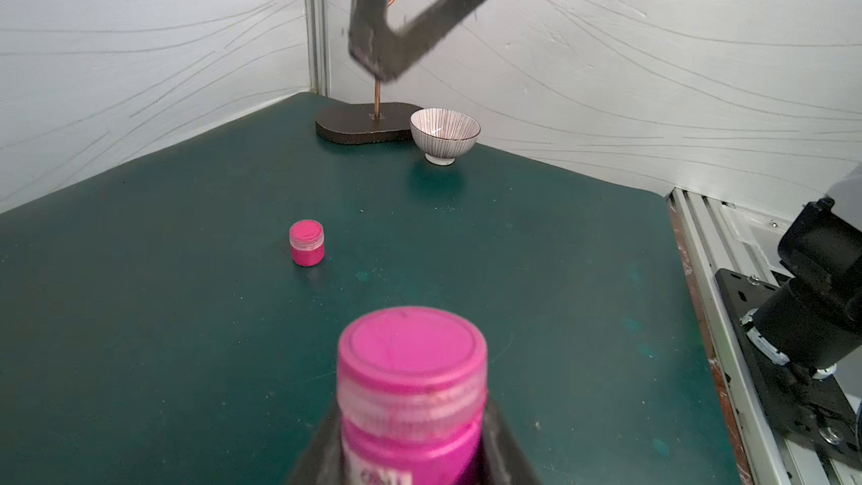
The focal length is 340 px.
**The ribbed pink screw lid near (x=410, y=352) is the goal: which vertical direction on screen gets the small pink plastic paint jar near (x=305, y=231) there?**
down

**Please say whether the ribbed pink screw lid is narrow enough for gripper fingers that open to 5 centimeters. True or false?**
true

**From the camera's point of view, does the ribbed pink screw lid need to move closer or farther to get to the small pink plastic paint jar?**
farther

